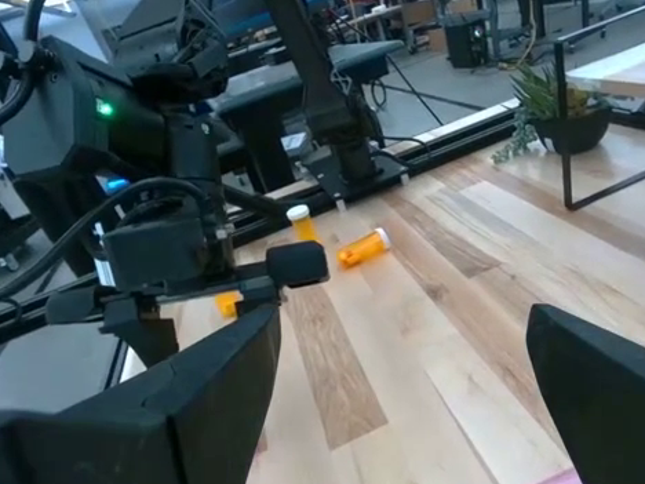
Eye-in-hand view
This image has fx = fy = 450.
Is the bottle near 372,244 less than 63 cm from where the fingers end? yep
